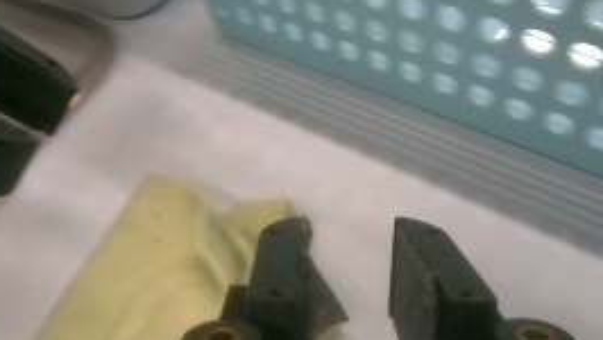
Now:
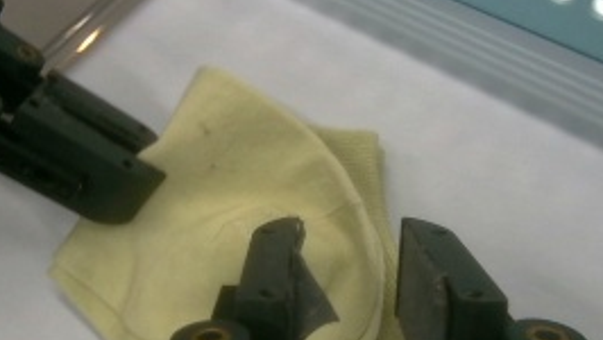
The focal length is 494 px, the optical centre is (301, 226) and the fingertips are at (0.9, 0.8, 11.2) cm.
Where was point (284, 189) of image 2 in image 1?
[224, 251]
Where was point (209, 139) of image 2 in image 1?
[158, 221]
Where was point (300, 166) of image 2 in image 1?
[229, 230]
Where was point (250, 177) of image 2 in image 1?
[190, 243]
